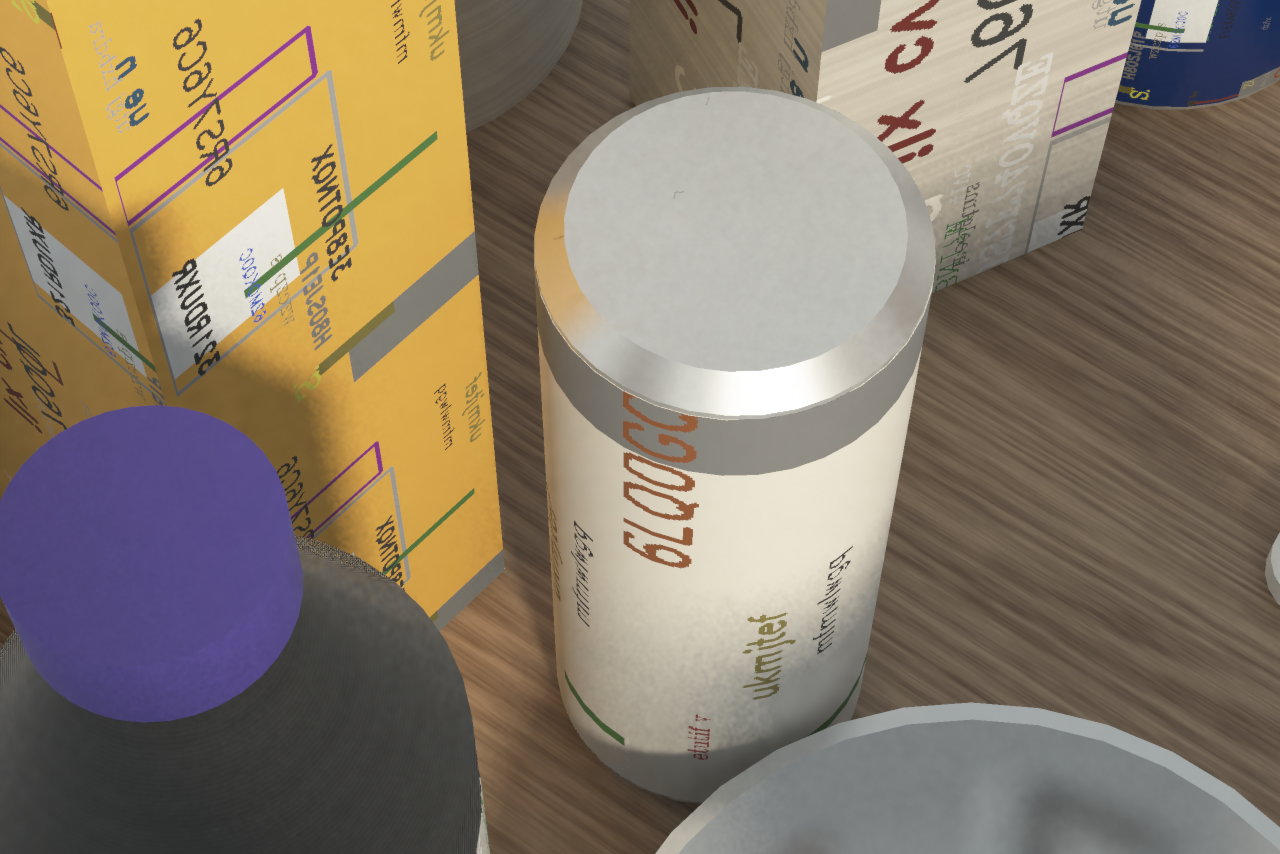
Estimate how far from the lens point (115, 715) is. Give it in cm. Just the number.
26.1
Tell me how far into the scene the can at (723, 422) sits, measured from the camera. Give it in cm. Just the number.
32.6
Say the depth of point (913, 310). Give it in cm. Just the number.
33.2
